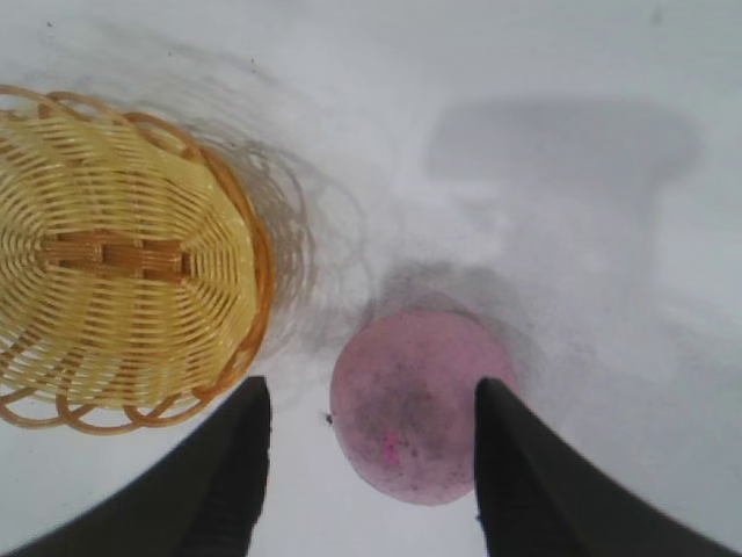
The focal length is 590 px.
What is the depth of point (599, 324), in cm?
20.4
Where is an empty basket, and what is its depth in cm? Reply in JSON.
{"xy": [116, 261], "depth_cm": 24.0}
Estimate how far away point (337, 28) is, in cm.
22.3
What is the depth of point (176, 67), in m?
0.241
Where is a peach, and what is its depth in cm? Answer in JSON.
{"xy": [420, 404], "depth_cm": 17.4}
